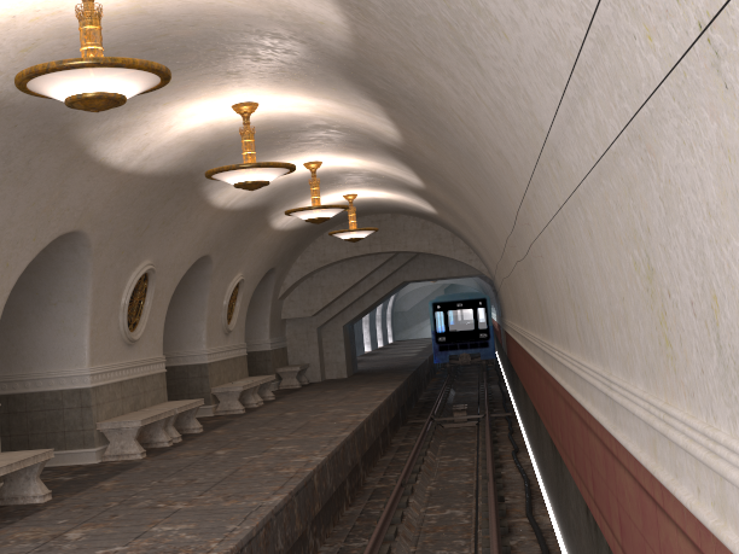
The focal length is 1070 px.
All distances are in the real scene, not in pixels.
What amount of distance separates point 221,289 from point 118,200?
7.51m

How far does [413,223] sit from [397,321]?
125ft

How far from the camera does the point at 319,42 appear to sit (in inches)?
327

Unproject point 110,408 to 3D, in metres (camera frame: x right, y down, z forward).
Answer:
(-3.50, 1.78, 14.36)

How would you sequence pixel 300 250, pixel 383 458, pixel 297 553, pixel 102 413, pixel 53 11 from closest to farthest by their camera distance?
pixel 53 11 < pixel 297 553 < pixel 102 413 < pixel 383 458 < pixel 300 250

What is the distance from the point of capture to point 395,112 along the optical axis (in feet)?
33.3

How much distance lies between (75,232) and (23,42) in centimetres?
467

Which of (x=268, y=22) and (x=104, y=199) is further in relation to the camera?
(x=104, y=199)

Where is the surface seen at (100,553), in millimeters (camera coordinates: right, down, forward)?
(-1986, 2042, 7884)

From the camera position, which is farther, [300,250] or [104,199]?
[300,250]

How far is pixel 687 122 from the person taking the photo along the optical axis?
210 centimetres

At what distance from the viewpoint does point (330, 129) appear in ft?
44.0

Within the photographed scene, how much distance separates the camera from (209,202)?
52.7 ft

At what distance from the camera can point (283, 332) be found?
27436 mm

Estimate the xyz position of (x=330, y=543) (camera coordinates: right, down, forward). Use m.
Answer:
(-0.46, 3.10, 12.53)

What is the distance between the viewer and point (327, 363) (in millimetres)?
28526

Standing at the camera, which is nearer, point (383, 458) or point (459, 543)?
point (459, 543)

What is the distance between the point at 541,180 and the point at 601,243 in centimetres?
138

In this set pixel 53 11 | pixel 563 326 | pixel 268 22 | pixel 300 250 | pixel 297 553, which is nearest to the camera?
pixel 563 326

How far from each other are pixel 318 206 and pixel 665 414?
1299 cm

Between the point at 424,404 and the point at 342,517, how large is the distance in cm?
1599

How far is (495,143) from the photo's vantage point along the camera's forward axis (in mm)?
6427

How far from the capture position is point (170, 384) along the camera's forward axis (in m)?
19.7
